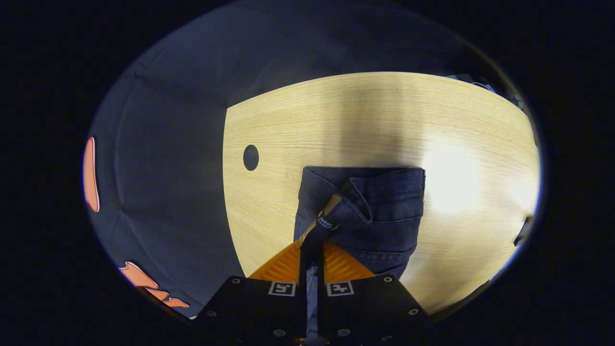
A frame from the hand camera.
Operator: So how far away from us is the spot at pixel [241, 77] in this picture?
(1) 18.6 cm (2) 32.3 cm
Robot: (2) 32.3 cm
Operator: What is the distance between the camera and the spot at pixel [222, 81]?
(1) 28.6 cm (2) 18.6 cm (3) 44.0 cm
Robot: (1) 28.6 cm
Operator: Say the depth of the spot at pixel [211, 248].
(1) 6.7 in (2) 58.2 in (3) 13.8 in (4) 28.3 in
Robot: (3) 13.8 in
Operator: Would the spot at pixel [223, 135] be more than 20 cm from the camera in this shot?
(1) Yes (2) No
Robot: (1) Yes
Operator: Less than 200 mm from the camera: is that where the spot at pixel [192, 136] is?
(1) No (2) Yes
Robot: (1) No
